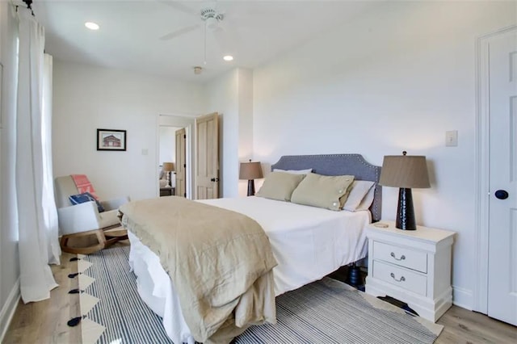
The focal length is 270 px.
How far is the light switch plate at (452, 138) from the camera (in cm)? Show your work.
Edge pixels: (451, 130), (451, 147)
Real span: about 13.2 cm
Apparent span = 147 - 130 = 17 px
Distance from the camera = focal length * real span / apparent span = 270 * 13.2 / 17 = 209.6 cm
